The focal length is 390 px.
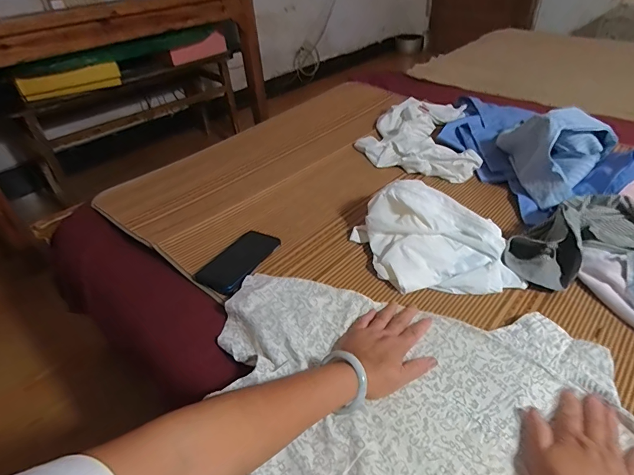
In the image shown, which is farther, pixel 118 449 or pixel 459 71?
pixel 459 71

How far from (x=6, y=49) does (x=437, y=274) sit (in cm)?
135.6

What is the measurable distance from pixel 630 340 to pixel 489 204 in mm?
365

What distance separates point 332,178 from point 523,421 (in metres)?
0.636

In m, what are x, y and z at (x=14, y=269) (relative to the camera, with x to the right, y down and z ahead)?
(-1.118, 0.116, 1.449)

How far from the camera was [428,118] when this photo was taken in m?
1.085

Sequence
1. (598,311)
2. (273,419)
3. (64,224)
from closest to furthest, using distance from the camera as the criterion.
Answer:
(273,419) < (598,311) < (64,224)

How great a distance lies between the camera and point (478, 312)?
0.611 m

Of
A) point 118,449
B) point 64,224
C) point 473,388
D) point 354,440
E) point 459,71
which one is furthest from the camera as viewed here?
point 459,71

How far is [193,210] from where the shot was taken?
2.870 ft

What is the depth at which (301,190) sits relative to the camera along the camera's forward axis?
89.9 cm

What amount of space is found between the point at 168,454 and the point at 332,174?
29.17 inches

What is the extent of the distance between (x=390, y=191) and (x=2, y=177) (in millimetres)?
2080

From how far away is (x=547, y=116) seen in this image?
2.637ft

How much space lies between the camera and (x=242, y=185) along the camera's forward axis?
95.2cm

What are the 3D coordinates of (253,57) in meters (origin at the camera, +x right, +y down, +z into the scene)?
(-0.297, -0.852, 1.839)

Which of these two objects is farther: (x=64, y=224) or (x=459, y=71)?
(x=459, y=71)

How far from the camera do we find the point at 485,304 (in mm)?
618

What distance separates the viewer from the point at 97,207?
2.813 ft

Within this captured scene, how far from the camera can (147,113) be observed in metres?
1.752

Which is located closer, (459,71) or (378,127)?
(378,127)

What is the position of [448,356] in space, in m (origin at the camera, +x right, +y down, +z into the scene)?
(0.185, 0.168, 0.544)

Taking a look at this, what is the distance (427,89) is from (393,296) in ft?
3.911
